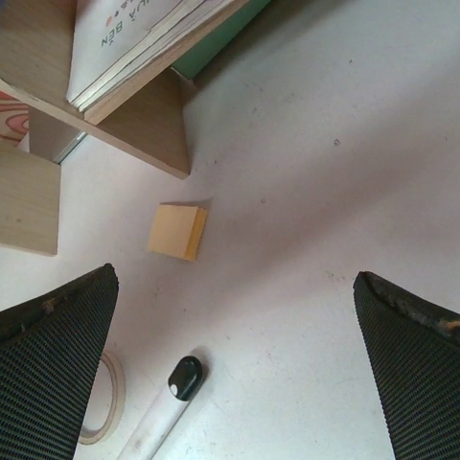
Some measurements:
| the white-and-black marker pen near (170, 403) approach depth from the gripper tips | 1 centimeter |
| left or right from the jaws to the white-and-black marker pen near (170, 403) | Left |
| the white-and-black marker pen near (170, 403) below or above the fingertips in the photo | Below |
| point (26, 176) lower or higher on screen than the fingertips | Higher |
